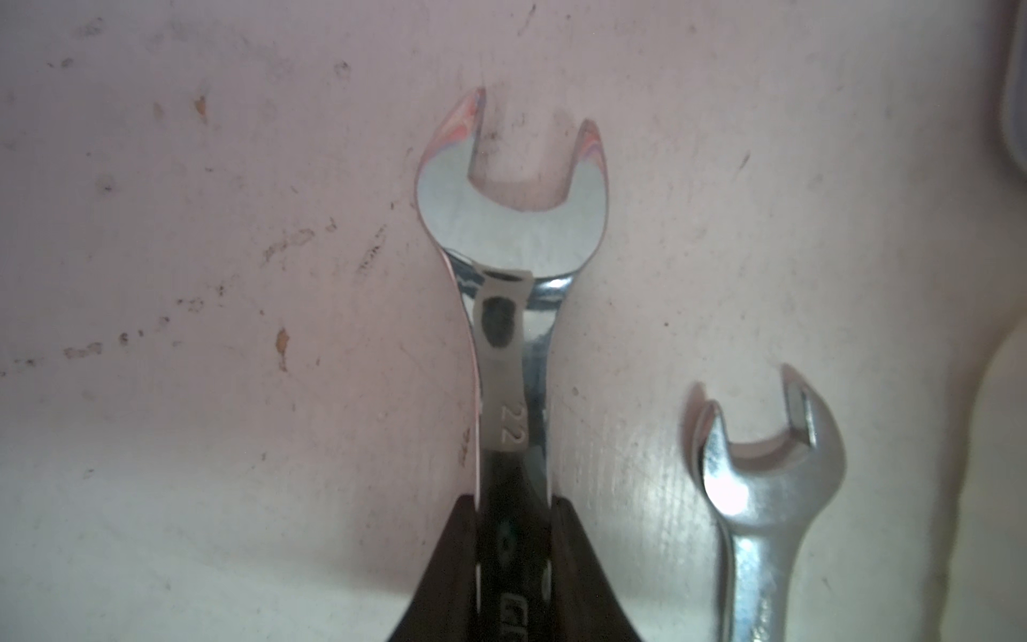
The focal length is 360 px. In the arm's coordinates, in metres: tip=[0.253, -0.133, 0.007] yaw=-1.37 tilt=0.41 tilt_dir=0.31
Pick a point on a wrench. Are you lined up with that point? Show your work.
Wrench: at (768, 484)
Going straight down, the gripper lands at: (513, 519)
Error right in the picture ≈ 0.064 m
Error up in the picture ≈ 0.012 m
Picture right, in the arm's axes = (cos(yaw), sin(yaw)) = (cos(-1.37), sin(-1.37)) = (0.199, -0.980)
Picture up, in the arm's axes = (-sin(yaw), cos(yaw)) = (0.980, 0.199)
Move = error right · picture right + error up · picture up = 0.064 · (0.199, -0.980) + 0.012 · (0.980, 0.199) = (0.024, -0.060) m
Goal = tip + move = (0.253, -0.133) + (0.024, -0.060) = (0.277, -0.193) m
Distance to move = √(0.024² + (-0.060)²) = 0.065 m
Lined up (within 0.02 m)? 0.065 ≥ 0.02, so no
